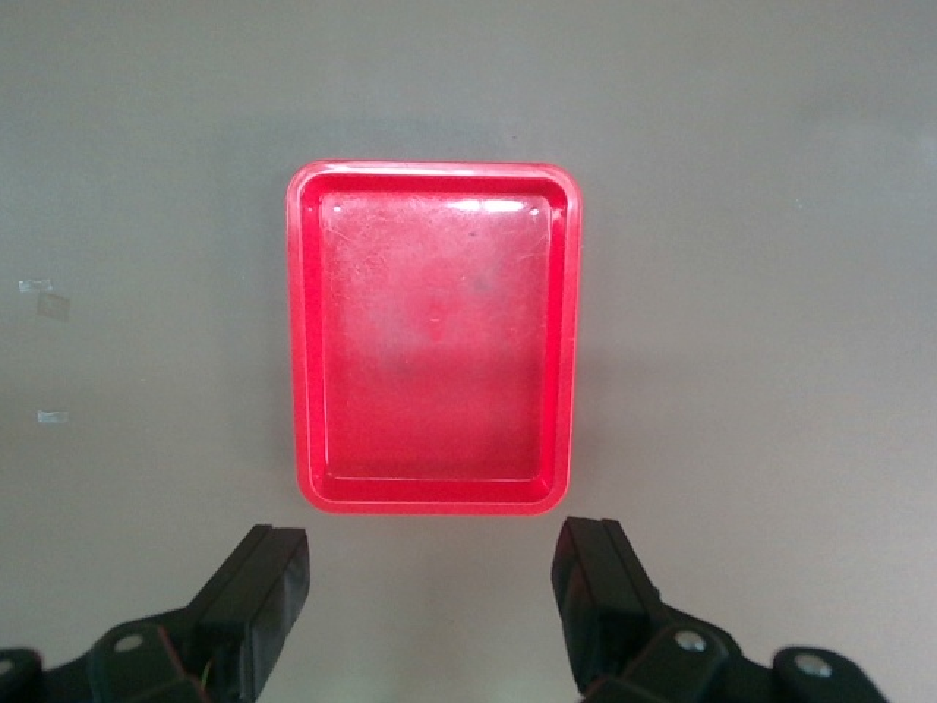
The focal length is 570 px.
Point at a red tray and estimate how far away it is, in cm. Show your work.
Position in the image: (434, 271)
Opposite edges: (430, 512), (434, 163)
Size in the image = √((434 − 430)² + (512 − 163)²) = 349 px
True size ≈ 32.9 cm
Distance from the camera = focal length × true size ÷ size in the image = 570 × 32.9 ÷ 349 = 53.7 cm
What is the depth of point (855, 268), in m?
0.546
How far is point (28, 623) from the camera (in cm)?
60.8
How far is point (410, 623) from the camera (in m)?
0.611
